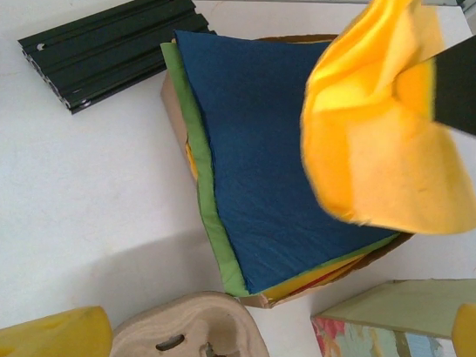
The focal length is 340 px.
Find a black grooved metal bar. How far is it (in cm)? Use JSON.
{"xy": [89, 58], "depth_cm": 27.4}
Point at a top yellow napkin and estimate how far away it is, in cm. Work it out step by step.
Position in the image: (384, 165)
Opposite edges: (354, 21), (402, 230)
Size in pixels = sqrt((402 - 354)**2 + (230 - 21)**2) = 214 px
True size ~ 10.9 cm
Distance from the camera = focal length * true size / size in pixels = 340 * 10.9 / 214 = 17.3 cm
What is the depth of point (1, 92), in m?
0.258
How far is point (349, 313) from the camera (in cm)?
28.6
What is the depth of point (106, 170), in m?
0.276
